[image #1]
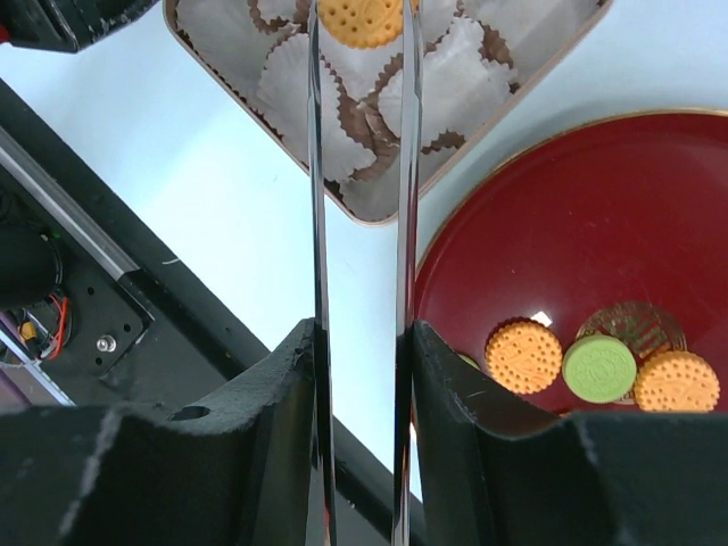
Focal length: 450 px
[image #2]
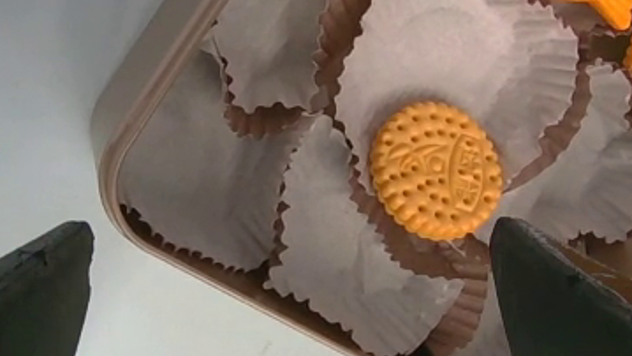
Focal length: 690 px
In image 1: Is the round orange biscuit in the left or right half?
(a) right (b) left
a

